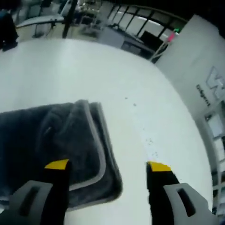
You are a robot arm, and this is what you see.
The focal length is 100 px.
### depth from camera for the folded towel at (34, 140)
Reply in plain English.
The camera is separated from the folded towel at (34, 140) by 4.3 inches.

### Need depth of the spot at (91, 95) from the camera. Reply in plain English.
Judging by eye, the spot at (91, 95) is 9.5 inches from the camera.

### Is the spot at (158, 74) at a shallower depth than the spot at (113, 36)? Write 1 for yes and 0 for no.
1

### Tell me how far into the scene the spot at (58, 84) sits, measured from the camera. Reply in plain English.
Looking through the camera, the spot at (58, 84) is about 8.5 inches away.

### Tell me the distance from the viewpoint to the spot at (131, 50). Reply in plain English.
The spot at (131, 50) sits 73.6 inches from the camera.

### Is distance camera to the spot at (156, 75) smaller than 40 inches? Write 1 for yes and 0 for no.
1

### Say how far the folded towel at (34, 140) is from the spot at (91, 95). Reply in plain English.
The 3D distance between the folded towel at (34, 140) and the spot at (91, 95) comes to 6.6 inches.

### Measure the straight-line distance from the spot at (113, 36) to the spot at (156, 75). Reply in plain English.
From the spot at (113, 36) to the spot at (156, 75) it is 72.2 inches.

